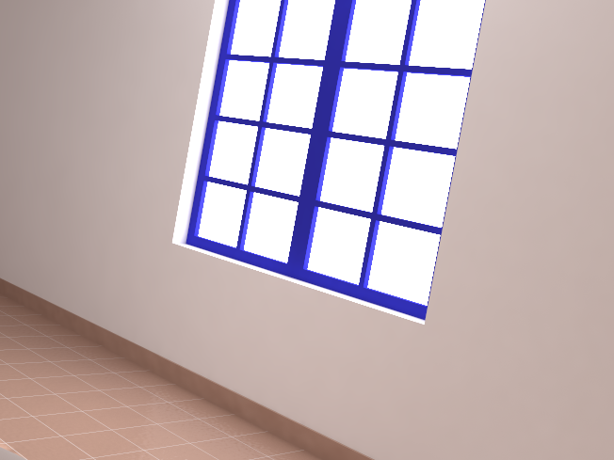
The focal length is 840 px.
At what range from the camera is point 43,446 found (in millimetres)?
3299

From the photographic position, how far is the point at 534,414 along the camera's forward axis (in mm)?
3047

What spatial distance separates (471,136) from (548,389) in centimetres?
101

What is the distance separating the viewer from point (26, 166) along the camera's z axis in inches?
226

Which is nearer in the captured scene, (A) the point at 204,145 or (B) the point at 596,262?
(B) the point at 596,262

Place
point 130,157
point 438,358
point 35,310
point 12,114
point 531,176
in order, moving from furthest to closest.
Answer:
point 12,114
point 35,310
point 130,157
point 438,358
point 531,176

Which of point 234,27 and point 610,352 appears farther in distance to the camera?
point 234,27

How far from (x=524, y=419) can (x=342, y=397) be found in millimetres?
878

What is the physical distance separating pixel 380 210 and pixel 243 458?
4.01ft

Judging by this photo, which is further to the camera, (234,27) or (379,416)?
(234,27)

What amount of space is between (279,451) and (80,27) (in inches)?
124

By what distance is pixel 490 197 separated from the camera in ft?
10.6

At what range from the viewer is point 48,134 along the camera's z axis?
18.3ft

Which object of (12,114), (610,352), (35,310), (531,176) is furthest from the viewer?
(12,114)

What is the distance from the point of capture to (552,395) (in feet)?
9.86

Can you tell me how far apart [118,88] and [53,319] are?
59.8 inches

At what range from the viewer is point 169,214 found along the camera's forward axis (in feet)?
15.1

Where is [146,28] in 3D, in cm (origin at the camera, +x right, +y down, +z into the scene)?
(-94, -119, 489)

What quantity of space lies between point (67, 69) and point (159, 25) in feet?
3.24

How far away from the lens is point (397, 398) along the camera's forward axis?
11.4 ft

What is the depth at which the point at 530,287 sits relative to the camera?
3087 mm

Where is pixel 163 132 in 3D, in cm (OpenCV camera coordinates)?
(-81, -55, 470)

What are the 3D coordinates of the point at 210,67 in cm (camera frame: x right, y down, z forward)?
(-53, -89, 453)
